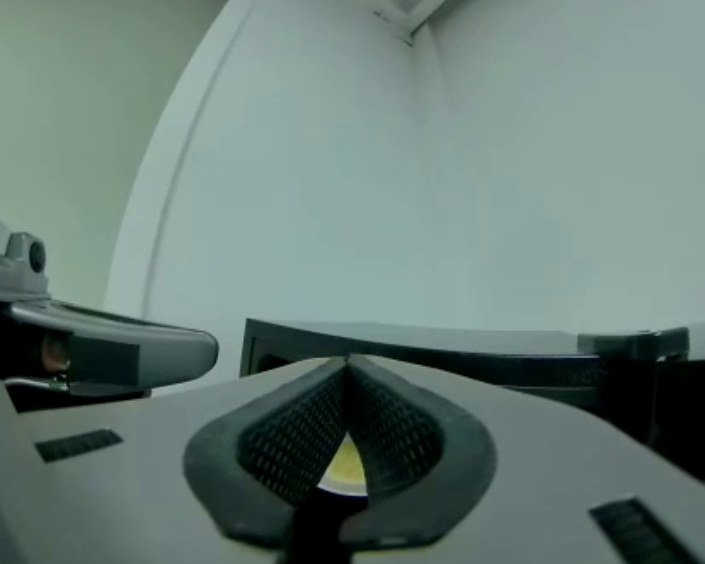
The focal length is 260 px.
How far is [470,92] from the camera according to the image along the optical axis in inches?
34.44

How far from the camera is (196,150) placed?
0.586m

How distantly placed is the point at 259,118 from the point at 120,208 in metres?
0.540

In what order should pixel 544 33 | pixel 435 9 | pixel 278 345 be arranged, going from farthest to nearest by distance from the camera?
pixel 435 9 → pixel 544 33 → pixel 278 345

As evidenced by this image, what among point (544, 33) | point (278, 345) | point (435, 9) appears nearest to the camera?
point (278, 345)

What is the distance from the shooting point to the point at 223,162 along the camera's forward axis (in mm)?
628

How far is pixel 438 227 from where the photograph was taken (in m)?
0.995

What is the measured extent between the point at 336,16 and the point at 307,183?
1.002 m

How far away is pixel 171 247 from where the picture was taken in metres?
0.562

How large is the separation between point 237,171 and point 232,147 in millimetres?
79

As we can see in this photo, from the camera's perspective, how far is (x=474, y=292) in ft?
2.899

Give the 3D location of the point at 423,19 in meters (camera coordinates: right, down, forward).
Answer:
(0.441, -1.553, 1.023)

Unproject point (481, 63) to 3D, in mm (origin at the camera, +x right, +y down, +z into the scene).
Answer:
(591, -948, 817)

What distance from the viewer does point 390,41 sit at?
1048 millimetres

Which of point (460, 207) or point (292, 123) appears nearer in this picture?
point (292, 123)

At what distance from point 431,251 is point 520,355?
919 millimetres

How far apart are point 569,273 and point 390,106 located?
982 millimetres

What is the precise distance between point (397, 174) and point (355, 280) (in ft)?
1.578

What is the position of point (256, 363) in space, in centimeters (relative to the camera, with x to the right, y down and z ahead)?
(-10.3, 9.1, 27.2)

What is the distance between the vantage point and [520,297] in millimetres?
746

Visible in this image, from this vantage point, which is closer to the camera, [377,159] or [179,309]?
[179,309]

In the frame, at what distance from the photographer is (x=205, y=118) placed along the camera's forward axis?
59.2 cm

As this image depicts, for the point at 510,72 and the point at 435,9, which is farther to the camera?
the point at 435,9
